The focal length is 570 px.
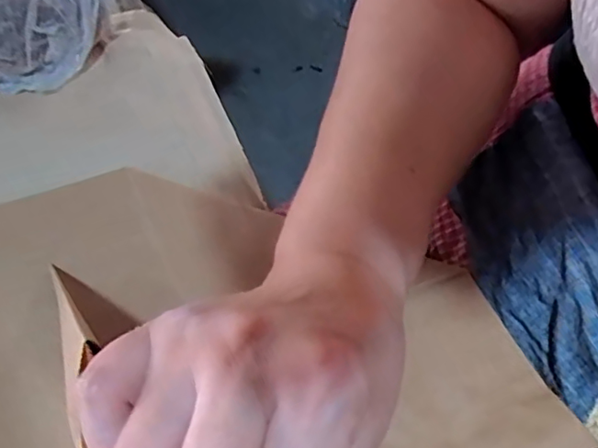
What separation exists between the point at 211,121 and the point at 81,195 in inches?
3.56

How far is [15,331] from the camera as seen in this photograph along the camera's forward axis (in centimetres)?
26.5

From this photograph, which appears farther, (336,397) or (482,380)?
(482,380)

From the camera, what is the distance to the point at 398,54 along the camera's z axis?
258 millimetres

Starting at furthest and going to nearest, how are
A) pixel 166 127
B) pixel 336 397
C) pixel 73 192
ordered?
pixel 166 127 → pixel 73 192 → pixel 336 397

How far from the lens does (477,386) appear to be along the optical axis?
0.829 ft

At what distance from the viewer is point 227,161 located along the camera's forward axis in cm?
33.8

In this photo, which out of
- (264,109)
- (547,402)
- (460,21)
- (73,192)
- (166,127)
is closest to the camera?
(547,402)

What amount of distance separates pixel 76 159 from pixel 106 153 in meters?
0.017

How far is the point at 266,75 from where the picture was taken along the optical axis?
4.845 feet

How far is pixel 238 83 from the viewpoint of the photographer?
1.455 meters

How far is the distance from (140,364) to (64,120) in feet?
0.743

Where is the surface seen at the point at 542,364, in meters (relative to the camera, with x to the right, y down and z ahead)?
(0.120, 0.070, 0.285)

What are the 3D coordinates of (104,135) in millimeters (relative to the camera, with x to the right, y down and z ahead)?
(-115, -52, 338)

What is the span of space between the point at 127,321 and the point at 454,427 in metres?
0.152

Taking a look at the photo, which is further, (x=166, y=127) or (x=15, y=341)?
(x=166, y=127)

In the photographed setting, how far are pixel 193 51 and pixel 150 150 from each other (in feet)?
0.299

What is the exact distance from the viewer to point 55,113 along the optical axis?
0.345 meters

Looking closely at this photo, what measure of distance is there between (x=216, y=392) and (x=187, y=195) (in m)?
0.183

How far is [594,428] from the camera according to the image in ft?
0.863

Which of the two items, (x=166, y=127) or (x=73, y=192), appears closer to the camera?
(x=73, y=192)

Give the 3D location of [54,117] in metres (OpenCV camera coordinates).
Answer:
(-0.146, -0.064, 0.341)

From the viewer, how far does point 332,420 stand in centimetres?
14.1
